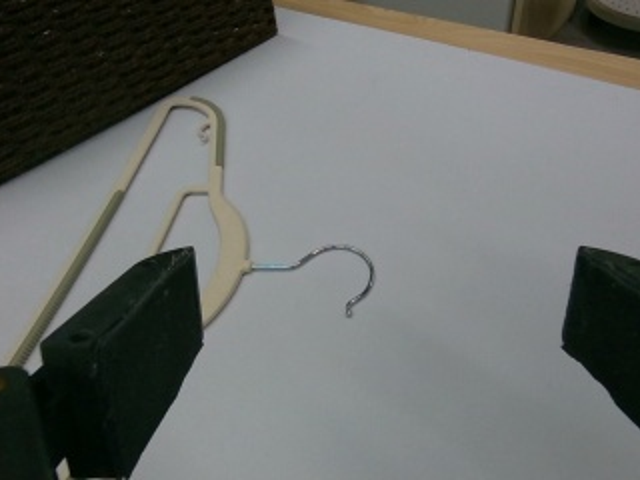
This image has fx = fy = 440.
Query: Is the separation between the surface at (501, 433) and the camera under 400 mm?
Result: Yes
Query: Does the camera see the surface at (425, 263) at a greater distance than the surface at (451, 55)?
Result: No
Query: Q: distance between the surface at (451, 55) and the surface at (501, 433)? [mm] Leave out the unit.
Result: 363
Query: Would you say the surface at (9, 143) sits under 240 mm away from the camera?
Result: No
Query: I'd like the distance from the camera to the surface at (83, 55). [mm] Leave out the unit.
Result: 377
